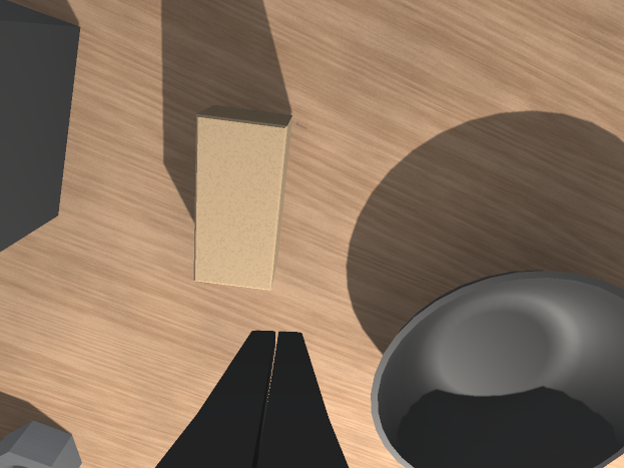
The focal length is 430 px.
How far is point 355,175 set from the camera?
0.581ft

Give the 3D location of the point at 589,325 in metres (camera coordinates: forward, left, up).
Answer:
(0.190, -0.122, -0.040)

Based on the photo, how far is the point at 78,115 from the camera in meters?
0.171

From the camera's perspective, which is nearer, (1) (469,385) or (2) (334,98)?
(2) (334,98)

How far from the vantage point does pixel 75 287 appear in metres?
0.203

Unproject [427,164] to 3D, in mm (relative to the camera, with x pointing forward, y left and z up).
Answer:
(174, -47, 28)

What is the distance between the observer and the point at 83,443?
24.5cm

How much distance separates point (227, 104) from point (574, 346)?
0.619ft

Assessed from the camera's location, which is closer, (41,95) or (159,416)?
(41,95)

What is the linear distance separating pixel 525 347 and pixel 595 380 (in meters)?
0.034

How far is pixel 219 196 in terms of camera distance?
15.5 centimetres

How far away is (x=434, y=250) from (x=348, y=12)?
102 millimetres

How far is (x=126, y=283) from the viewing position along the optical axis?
201 millimetres

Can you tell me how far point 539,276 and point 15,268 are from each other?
0.741 ft

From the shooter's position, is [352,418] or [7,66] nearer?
[7,66]

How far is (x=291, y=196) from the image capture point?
0.182 metres

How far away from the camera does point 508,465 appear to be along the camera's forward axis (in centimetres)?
21.1
